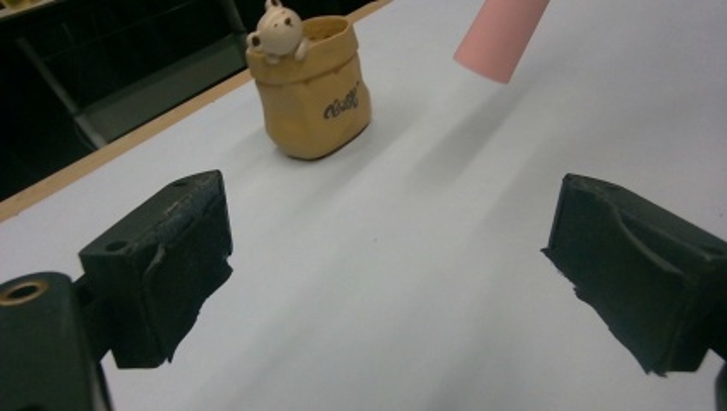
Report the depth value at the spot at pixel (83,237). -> 0.266 meters, roughly.
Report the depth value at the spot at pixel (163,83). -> 1.568 meters, roughly.
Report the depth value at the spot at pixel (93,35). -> 1.403 meters, roughly.
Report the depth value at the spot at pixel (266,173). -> 0.279 meters, roughly.
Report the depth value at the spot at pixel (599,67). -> 0.296 meters, roughly.
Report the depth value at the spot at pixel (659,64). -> 0.282 meters, roughly.
